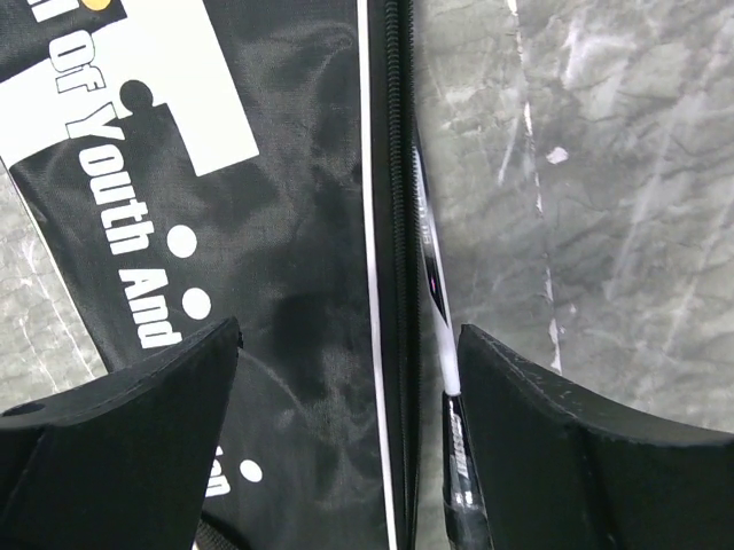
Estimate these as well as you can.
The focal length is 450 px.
Is the point at (x=716, y=307) less than 38cm from the camera?
A. No
B. Yes
B

Which is the more faraway one, the point at (x=485, y=147) or the point at (x=430, y=500)?
A. the point at (x=485, y=147)
B. the point at (x=430, y=500)
B

Camera-to-point at (x=670, y=140) range?
A. 16cm
B. 7cm
A

So how far away from us is the point at (x=343, y=117) in this picture?
A. 15cm
B. 4cm
C. 8cm
A

What's the spatial distance between the point at (x=430, y=500) and the point at (x=343, y=117)?
A. 9cm
B. 18cm
B

